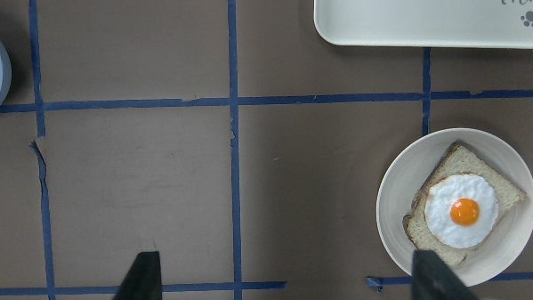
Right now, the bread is 0.420 m from the gripper tips.
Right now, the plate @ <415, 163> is 0.406 m from the gripper tips.
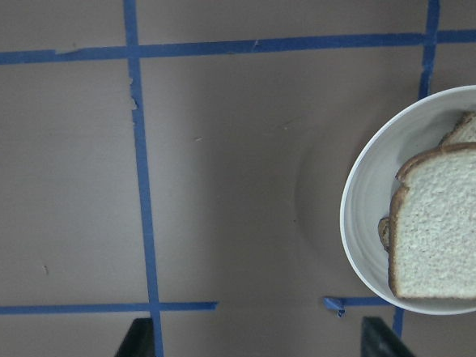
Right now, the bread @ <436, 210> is 0.214 m from the gripper tips.
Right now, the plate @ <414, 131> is 0.244 m from the gripper tips.
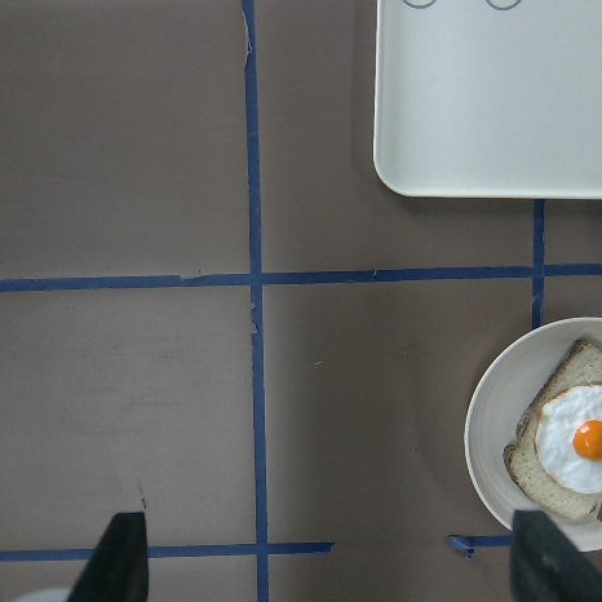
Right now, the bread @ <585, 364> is 0.416 m from the gripper tips.
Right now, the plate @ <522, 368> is 0.405 m from the gripper tips.
